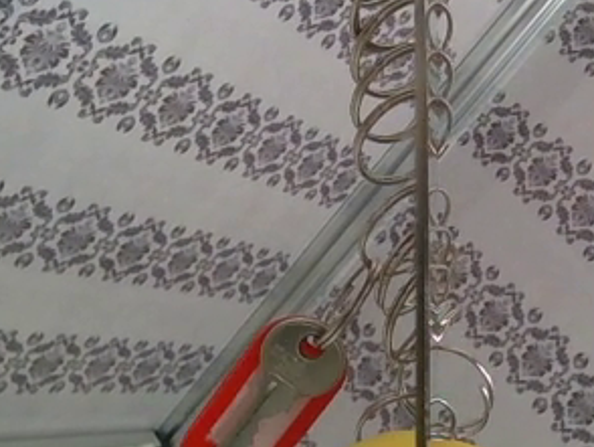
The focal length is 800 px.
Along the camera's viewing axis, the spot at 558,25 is 0.763 m out.
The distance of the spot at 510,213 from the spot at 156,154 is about 0.340 m.
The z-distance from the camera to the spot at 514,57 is 0.772 m.
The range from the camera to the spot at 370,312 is 0.834 m.
